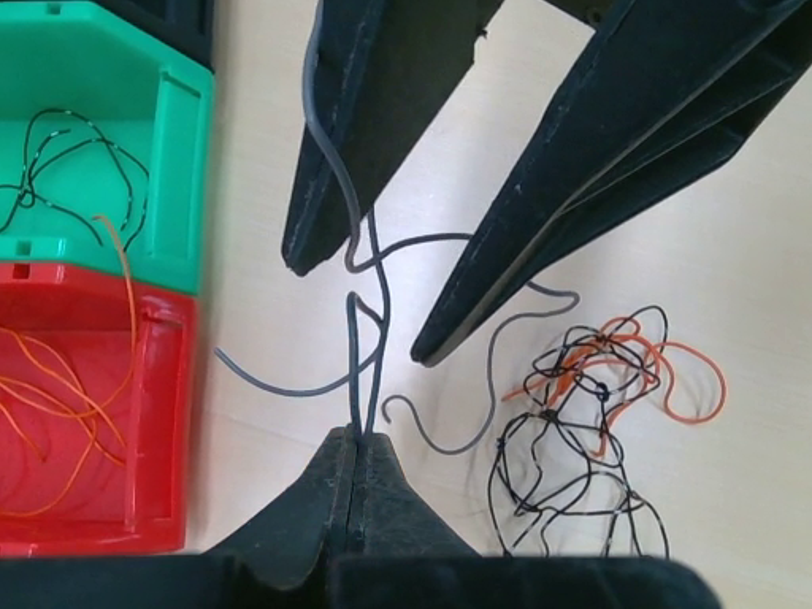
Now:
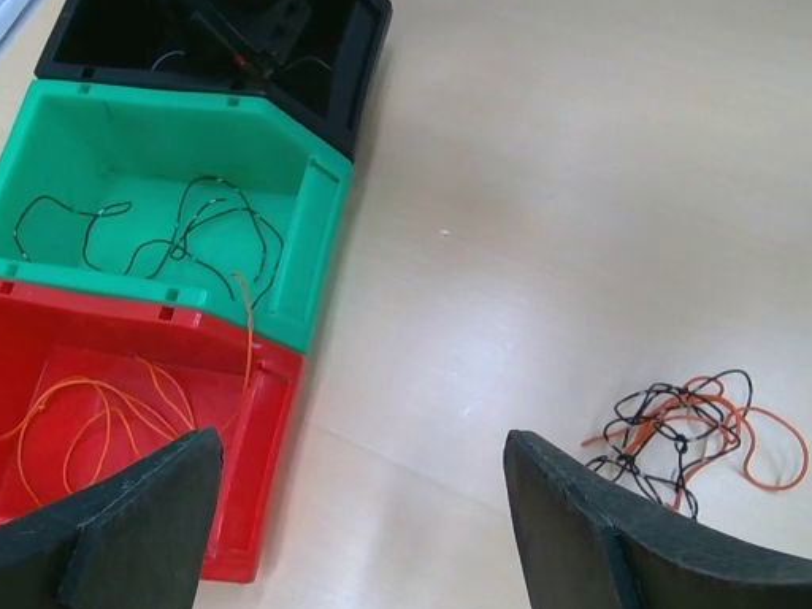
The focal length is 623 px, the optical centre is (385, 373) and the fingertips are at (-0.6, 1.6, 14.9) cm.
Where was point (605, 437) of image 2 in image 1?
[525, 390]
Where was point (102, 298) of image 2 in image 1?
out of view
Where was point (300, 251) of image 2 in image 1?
[169, 180]
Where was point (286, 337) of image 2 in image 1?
[170, 279]
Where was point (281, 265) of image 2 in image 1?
[150, 200]
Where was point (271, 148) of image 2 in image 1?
[115, 64]
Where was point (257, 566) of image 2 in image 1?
[185, 531]
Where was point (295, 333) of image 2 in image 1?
[181, 274]
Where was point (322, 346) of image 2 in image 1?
[214, 288]
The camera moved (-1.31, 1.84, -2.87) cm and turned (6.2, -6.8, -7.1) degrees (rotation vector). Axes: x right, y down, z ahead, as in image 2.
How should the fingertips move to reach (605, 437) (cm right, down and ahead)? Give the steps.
Same point in image 1: (525, 390)
Lens distortion: small
Without the rotation = (525, 390) rotated by (-6.2, 6.8, 7.1) degrees = (599, 482)
Shift in y = 482 - 437 = 45 px
Pixels from centre = 482 - 373 = 109 px
Depth = (focal length · move down - pixels from centre · move ahead) / shift = (623 · 1.84 - 109 · (-2.87)) / 45 = (1146.32 - (-312.83)) / 45 = 1459.15 / 45 = 32.4 cm
Right of the camera = (x - centre x) · depth / focal length = (605 - 385) · 32.4 / 623 = 11.4 cm
Down from the camera = (y - centre y) · depth / focal length = (437 - 373) · 32.4 / 623 = 3.3 cm
From the fingertips = (right, down, depth) - fingertips = (11.4, 3.3, 32.4) - (-0.6, 1.6, 14.9) = (12.0, 1.7, 17.5) cm
Between the fingers? no
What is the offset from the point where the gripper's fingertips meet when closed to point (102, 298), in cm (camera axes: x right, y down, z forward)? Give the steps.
Same point in image 1: out of view, so can't triangulate
Depth by eye ≈ 30.2 cm
Right of the camera = (x - centre x) · depth / focal length = (102 - 385) · 30.2 / 623 = -13.7 cm
Down from the camera = (y - centre y) · depth / focal length = (298 - 373) · 30.2 / 623 = -3.6 cm
From the fingertips = (right, down, depth) - fingertips = (-13.7, -3.6, 30.2) - (-0.6, 1.6, 14.9) = (-13.1, -5.2, 15.3) cm
Between the fingers? no
